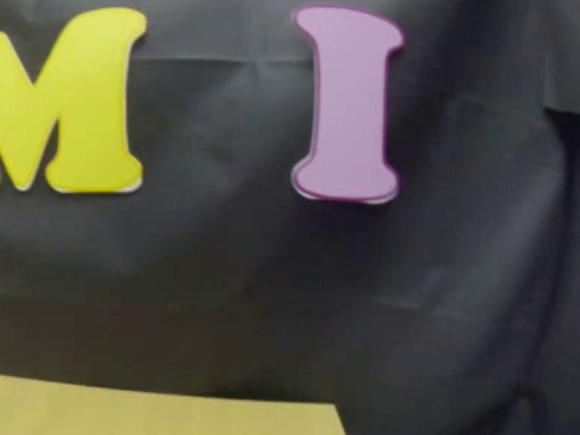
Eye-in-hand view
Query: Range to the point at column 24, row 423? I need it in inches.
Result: 22.7 inches
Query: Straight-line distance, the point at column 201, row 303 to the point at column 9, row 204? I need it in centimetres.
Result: 35.0 centimetres
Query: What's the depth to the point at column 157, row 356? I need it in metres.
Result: 0.715 metres
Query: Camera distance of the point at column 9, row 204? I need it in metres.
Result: 0.669 metres
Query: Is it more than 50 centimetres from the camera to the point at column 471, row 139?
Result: yes
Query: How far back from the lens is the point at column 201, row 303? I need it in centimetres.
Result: 70.9 centimetres
